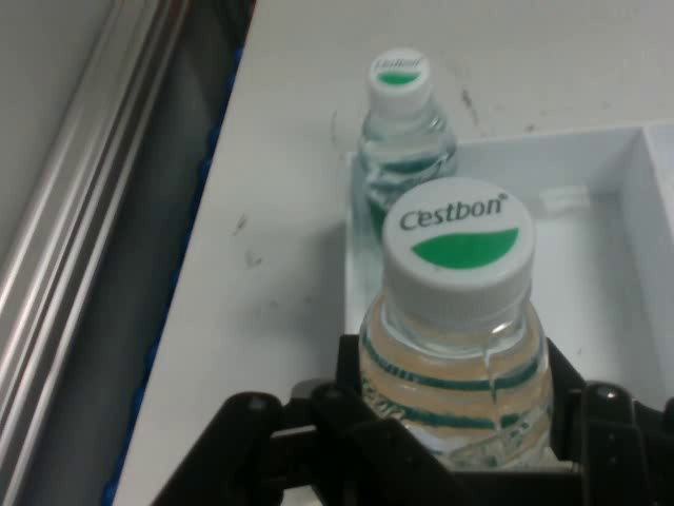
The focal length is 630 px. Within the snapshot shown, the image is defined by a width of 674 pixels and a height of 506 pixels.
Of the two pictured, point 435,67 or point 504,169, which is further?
point 435,67

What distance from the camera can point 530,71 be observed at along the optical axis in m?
0.548

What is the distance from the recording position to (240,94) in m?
0.596

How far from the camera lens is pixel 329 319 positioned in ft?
1.533

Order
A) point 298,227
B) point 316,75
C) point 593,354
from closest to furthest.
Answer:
point 593,354 → point 298,227 → point 316,75

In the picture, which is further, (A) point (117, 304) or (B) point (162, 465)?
(A) point (117, 304)

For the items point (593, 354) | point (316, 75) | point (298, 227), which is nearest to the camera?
point (593, 354)

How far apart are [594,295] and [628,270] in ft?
0.100

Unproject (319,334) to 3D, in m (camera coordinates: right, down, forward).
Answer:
(-0.013, 0.060, 0.463)

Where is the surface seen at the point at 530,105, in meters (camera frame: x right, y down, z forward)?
(0.159, -0.121, 0.530)

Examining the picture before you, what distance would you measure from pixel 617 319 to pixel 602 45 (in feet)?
0.836

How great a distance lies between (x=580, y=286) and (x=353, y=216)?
165mm

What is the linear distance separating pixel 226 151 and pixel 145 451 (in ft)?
0.852

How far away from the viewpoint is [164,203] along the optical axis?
73.3 centimetres

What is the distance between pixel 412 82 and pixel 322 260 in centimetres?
19.9

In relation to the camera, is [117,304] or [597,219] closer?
[597,219]

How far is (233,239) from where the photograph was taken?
517 mm

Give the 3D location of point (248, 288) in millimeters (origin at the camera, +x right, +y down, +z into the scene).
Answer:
(-69, 28, 493)

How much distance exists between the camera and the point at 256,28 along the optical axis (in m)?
0.635

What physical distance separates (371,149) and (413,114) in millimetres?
37

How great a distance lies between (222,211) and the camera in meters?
0.533

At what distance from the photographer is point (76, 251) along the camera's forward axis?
1.868 feet

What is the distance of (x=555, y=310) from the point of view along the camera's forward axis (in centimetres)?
43.7
